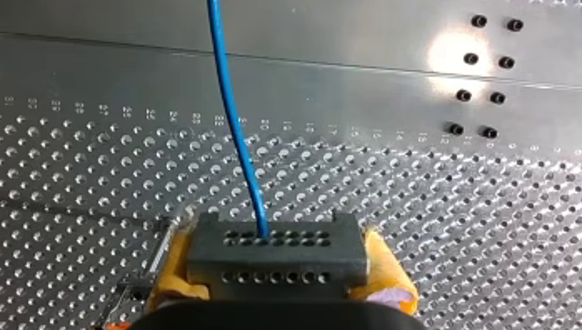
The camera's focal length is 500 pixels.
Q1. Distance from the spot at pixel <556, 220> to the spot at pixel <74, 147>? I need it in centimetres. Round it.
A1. 45 centimetres

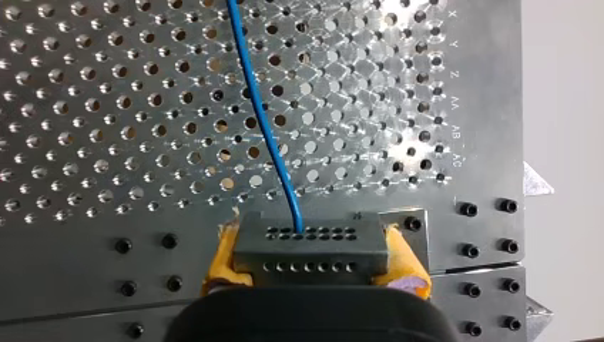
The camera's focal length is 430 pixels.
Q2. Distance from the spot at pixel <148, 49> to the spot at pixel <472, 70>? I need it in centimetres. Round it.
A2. 22 centimetres

